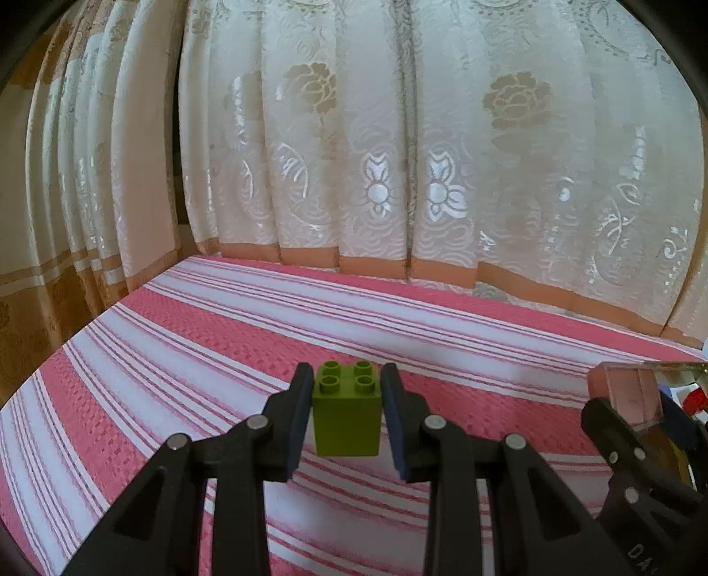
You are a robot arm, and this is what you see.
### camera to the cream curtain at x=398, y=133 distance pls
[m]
Somewhere near 0.250 meters.

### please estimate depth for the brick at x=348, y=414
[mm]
The brick at x=348, y=414 sits about 108 millimeters away.

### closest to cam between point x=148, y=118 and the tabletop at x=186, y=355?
Pretty sure it's the tabletop at x=186, y=355.

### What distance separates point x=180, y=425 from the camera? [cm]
It's roughly 16.1 centimeters from the lens.

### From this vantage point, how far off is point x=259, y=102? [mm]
I'd say 275 millimeters.

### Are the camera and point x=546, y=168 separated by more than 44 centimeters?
No

